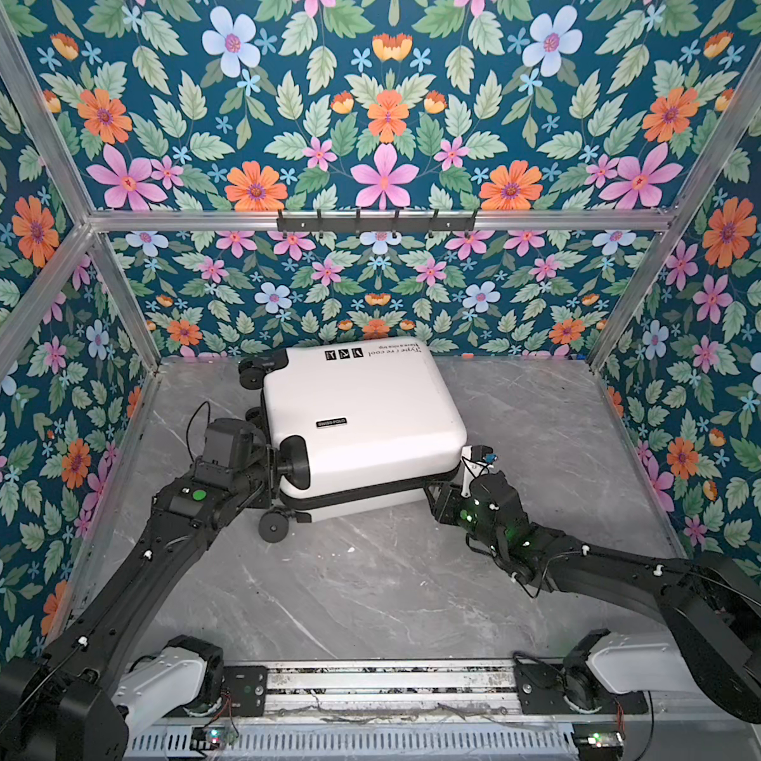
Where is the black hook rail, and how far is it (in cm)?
(318, 224), 93.3 cm
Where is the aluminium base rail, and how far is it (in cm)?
(337, 690), 76.1 cm
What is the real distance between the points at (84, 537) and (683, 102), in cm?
138.7
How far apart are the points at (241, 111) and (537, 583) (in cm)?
88.6
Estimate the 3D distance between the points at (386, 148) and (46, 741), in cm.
94.1
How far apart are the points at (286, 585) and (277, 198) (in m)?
0.750
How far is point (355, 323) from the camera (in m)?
1.173
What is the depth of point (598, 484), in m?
0.997
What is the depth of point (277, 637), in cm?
80.8
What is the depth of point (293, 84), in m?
0.767
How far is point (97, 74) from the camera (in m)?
0.760
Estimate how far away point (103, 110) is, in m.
0.799
